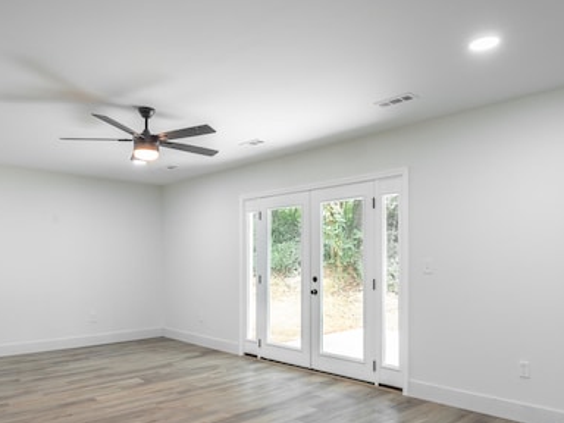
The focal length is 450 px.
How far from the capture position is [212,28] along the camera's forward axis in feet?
9.08

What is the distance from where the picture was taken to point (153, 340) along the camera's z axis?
7.32m

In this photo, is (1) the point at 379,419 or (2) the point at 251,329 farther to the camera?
(2) the point at 251,329

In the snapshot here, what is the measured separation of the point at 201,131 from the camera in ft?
12.3

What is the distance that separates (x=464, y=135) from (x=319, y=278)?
7.28ft

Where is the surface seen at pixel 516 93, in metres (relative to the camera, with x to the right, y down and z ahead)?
(1.89, -0.94, 3.92)

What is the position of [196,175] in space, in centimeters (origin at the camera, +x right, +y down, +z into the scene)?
(-138, -55, 714)

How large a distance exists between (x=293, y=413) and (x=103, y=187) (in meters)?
5.02

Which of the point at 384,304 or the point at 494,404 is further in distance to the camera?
the point at 384,304

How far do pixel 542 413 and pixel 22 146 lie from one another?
5.89m

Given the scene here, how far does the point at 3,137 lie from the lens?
190 inches

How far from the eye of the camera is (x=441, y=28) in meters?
2.87

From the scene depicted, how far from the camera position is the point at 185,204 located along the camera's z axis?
7.45m

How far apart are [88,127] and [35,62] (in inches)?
58.3

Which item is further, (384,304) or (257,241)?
(257,241)

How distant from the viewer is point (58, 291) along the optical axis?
21.4 feet

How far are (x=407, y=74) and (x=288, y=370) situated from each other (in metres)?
3.59

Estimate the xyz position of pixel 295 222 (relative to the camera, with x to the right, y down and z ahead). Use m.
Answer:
(0.16, 0.16, 5.80)

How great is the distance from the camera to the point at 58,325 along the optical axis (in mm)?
6472

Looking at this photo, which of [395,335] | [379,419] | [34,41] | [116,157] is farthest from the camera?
[116,157]

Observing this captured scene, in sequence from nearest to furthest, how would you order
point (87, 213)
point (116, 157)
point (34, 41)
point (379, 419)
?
point (34, 41), point (379, 419), point (116, 157), point (87, 213)

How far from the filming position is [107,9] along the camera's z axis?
2.52 m

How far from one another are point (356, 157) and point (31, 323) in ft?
16.8
